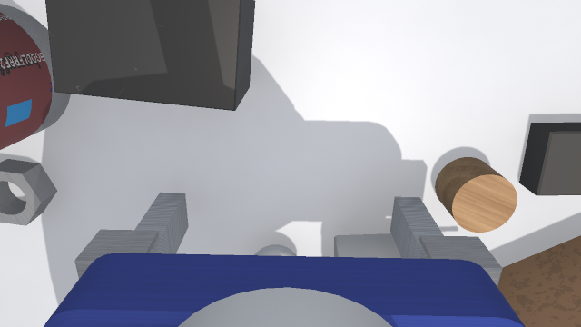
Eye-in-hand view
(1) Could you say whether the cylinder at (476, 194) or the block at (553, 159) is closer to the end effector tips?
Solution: cylinder
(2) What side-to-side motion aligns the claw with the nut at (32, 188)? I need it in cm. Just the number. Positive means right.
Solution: -11.3
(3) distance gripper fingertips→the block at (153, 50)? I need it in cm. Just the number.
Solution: 9.2
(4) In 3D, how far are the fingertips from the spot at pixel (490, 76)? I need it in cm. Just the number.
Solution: 10.4
